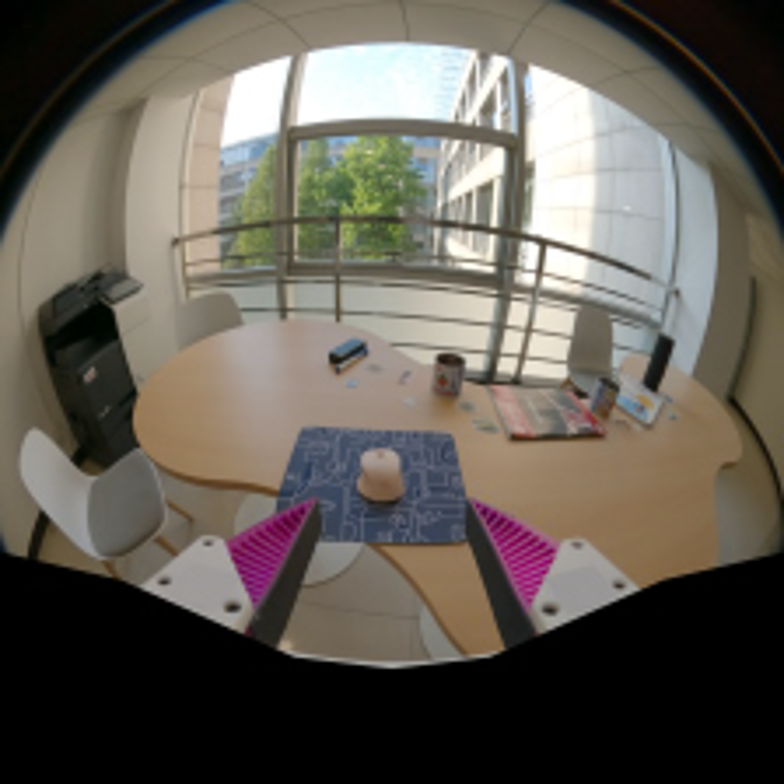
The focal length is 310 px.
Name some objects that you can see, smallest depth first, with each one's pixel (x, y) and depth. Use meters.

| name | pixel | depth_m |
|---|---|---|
| pink computer mouse | [379, 477] | 0.451 |
| blue patterned mat | [323, 463] | 0.519 |
| red magazine | [523, 411] | 0.677 |
| dark mug | [449, 376] | 0.692 |
| white chair | [327, 561] | 1.058 |
| white chair | [201, 316] | 1.279 |
| white chair | [589, 355] | 1.509 |

